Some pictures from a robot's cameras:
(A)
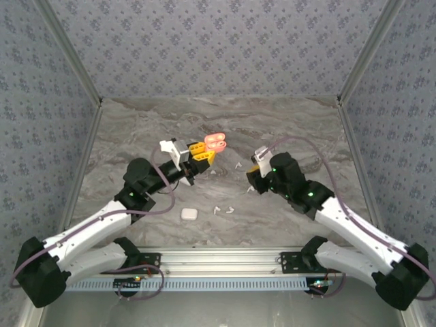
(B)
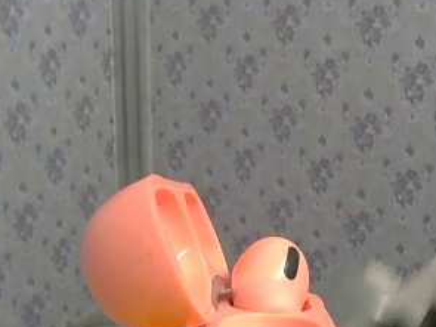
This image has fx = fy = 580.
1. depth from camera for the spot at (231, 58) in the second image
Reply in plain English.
I'd say 83.1 cm.
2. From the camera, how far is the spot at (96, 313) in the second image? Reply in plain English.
The depth is 87.3 cm.
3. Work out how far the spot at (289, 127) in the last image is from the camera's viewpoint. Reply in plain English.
Roughly 80.5 cm from the viewpoint.
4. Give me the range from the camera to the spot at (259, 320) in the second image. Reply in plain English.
It's about 7.5 cm away.
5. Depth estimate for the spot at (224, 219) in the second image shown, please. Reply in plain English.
It's 88.6 cm away.
